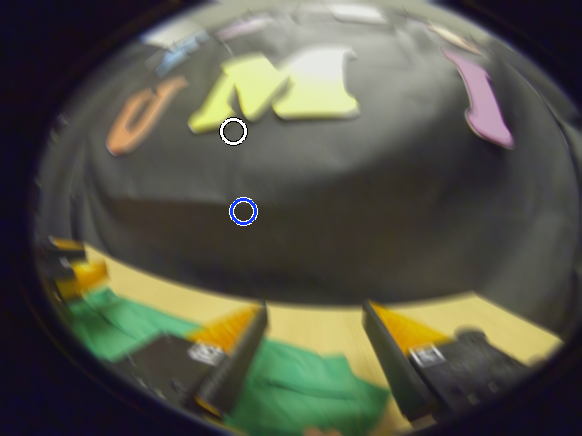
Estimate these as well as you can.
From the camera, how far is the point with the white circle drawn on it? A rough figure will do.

About 308mm from the camera.

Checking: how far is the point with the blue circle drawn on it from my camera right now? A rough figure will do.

295mm, roughly.

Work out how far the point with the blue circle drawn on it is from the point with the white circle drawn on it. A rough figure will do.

Roughly 169mm.

